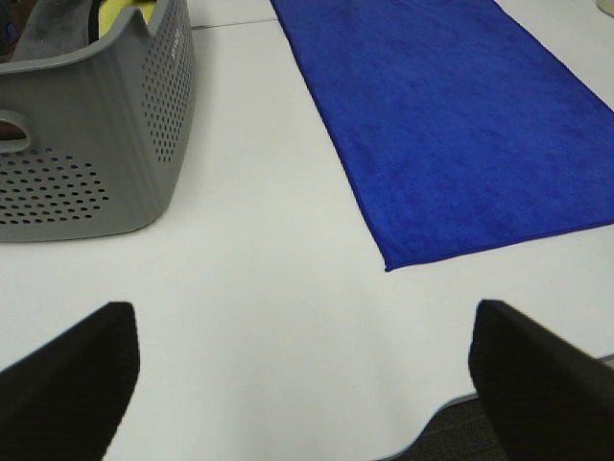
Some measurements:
[request] Check which of point 301,257 and point 428,126 is farther from the camera.
[reply] Point 428,126.
[request] Estimate the camera's range to point 169,424. Answer in cm.
[reply] 34.5cm.
[request] Depth of point 555,381 from the viewer? Answer in cm.
[reply] 8.7cm.
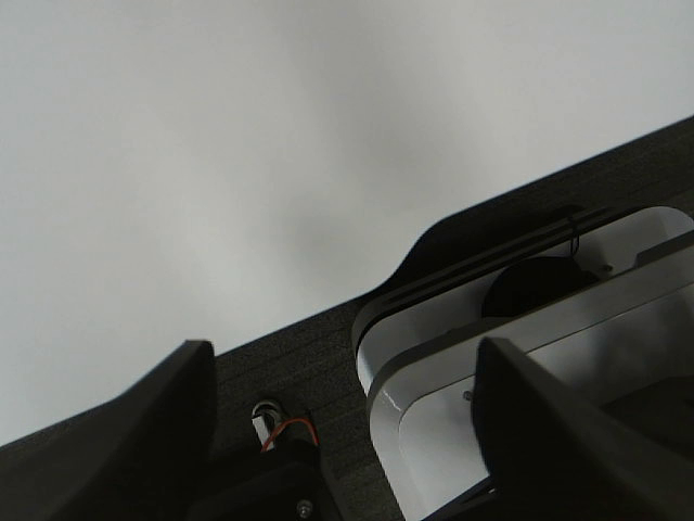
[request] Check which of point 414,447 and point 156,128 is farther from the camera.
[reply] Point 414,447.
[request] Estimate the camera's range to point 107,363. Answer in cm.
[reply] 31.8cm.
[request] Depth of point 374,214 from the viewer? Answer in cm.
[reply] 31.9cm.
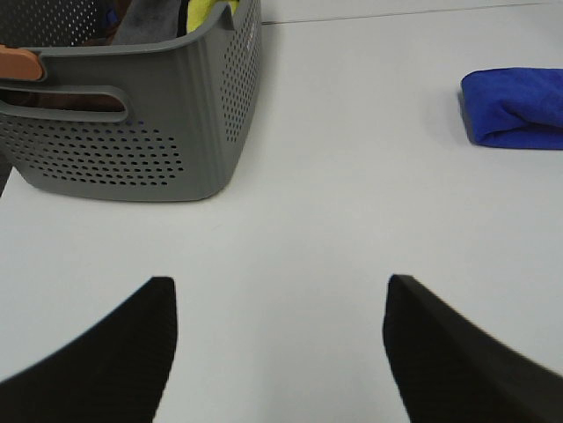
[request] Check which of point 93,277 and point 537,15 is farther from the camera.
[reply] Point 537,15.
[request] Estimate the camera's range to point 320,287. Answer in cm.
[reply] 40.1cm.
[request] Depth of point 217,306 from the viewer? Answer in cm.
[reply] 39.3cm.
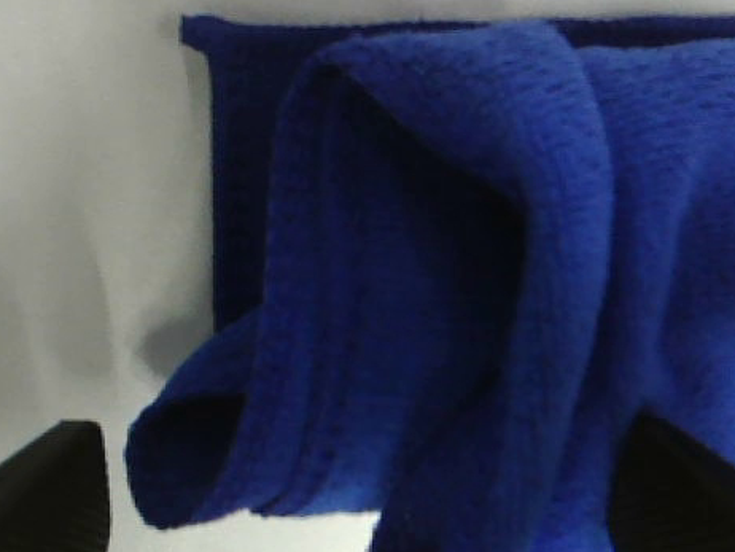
[request] Check which of point 479,497 and point 185,533 is farther from the camera.
[reply] Point 185,533.
[request] Estimate the camera's range to point 521,533. Answer in cm.
[reply] 9.9cm.
[request] Depth of point 56,276 from the viewer? Answer in cm.
[reply] 13.0cm.
